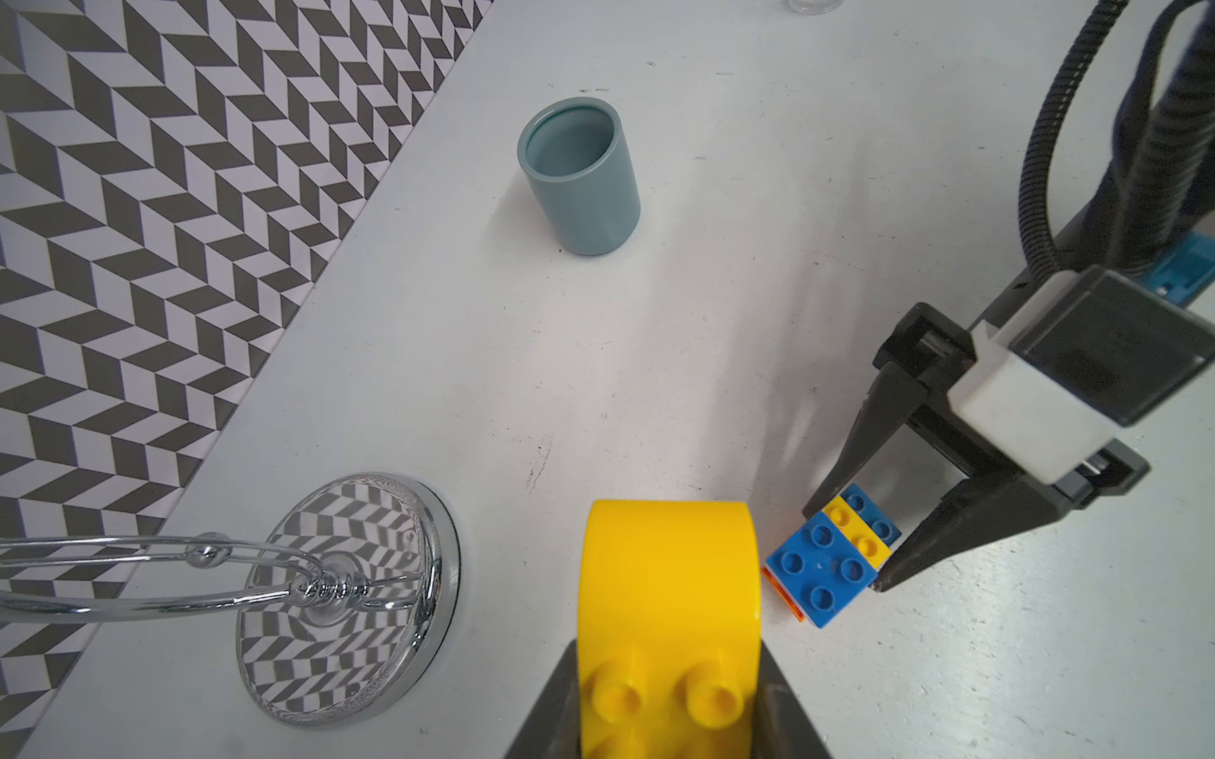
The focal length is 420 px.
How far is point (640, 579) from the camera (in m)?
0.074
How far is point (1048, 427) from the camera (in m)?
0.114
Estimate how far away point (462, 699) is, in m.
0.253
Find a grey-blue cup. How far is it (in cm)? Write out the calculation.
Location: (567, 133)
Opposite edges: (532, 190), (631, 164)
Apparent span = sqrt((631 - 532)^2 + (190 - 164)^2) = 102 px
Physical span: about 6.9 cm
Distance = focal length * physical span / apparent span = 420 * 6.9 / 102 = 28.4 cm
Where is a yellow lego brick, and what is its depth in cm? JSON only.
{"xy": [875, 551], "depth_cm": 19.2}
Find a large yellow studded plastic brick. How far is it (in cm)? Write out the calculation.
Location: (668, 591)
Opposite edges: (578, 629), (759, 629)
Apparent span = 759 - 578 = 181 px
Physical span: about 3.1 cm
Distance = focal length * physical span / apparent span = 420 * 3.1 / 181 = 7.2 cm
